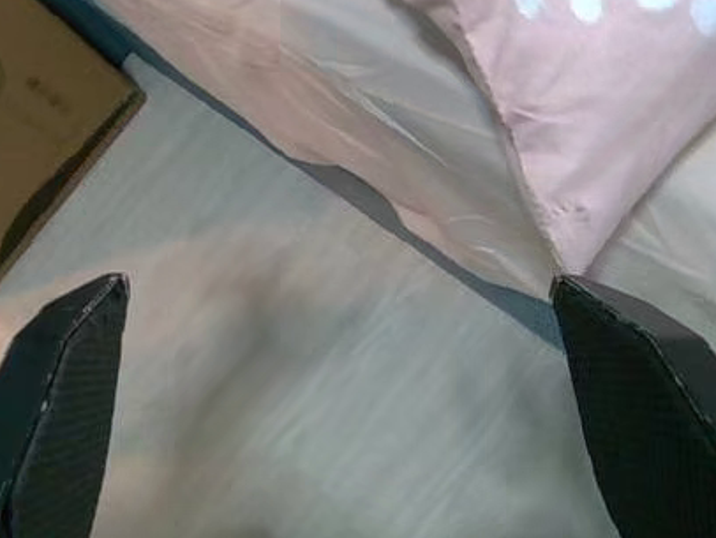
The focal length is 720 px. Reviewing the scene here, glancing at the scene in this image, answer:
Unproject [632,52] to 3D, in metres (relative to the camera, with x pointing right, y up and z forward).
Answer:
(0.094, 0.075, 0.249)

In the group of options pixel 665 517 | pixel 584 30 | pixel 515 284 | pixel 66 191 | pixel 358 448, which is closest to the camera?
pixel 665 517

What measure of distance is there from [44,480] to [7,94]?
0.975 meters

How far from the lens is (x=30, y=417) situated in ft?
0.240

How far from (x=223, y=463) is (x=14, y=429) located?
0.835 meters

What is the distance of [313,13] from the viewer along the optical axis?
450mm

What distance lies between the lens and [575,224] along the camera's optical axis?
0.921 ft

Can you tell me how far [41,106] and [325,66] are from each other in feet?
2.137

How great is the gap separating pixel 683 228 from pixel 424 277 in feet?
1.742

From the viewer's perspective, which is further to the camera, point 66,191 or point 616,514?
point 66,191

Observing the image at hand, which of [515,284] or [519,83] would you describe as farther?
[515,284]

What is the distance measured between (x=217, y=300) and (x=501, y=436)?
397 mm

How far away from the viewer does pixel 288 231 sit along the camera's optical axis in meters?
0.944

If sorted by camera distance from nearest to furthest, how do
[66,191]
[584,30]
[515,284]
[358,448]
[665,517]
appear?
[665,517] < [584,30] < [515,284] < [358,448] < [66,191]

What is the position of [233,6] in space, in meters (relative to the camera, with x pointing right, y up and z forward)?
(-0.094, 0.200, 0.519)

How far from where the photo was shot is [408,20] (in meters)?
0.396

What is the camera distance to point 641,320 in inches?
3.74

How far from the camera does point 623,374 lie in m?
0.096

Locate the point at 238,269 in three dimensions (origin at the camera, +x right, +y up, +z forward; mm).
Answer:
(-160, 1, 950)

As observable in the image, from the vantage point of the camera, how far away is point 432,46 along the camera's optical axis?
0.384m

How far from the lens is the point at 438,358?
819 millimetres

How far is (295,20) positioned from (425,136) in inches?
4.85
